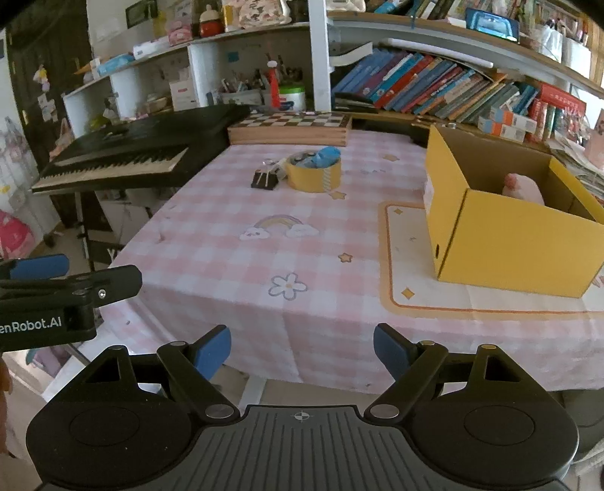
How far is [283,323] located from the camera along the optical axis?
28.9 cm

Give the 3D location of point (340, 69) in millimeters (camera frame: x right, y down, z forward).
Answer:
(105, -542, 660)

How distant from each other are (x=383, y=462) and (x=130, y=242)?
443 millimetres

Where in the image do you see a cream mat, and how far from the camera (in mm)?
[423,295], 277 mm

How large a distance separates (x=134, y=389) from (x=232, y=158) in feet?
1.916

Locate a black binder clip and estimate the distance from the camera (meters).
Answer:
(264, 181), 0.452 meters

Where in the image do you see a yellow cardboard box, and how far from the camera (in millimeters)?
(506, 230), 220 millimeters

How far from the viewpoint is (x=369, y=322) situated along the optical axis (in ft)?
0.852

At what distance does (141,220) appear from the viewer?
1166mm

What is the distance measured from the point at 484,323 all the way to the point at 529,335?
0.202 feet

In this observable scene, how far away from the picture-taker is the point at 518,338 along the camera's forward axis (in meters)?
0.225

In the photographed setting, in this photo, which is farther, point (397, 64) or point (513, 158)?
point (397, 64)

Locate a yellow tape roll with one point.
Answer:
(313, 177)

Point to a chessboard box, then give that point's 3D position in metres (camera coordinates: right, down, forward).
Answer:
(289, 128), at (-0.032, -0.295, 0.583)

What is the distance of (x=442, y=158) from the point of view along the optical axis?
0.300m

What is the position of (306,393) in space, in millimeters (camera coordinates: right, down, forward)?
(11, 447, 879)

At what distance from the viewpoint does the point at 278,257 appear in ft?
1.091

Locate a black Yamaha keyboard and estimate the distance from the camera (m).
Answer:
(125, 155), 0.658 m

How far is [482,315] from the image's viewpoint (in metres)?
0.251

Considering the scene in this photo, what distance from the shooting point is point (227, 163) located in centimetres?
55.1

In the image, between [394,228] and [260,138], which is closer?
[394,228]

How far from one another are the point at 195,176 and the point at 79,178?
1.571ft

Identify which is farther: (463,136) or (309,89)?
(309,89)
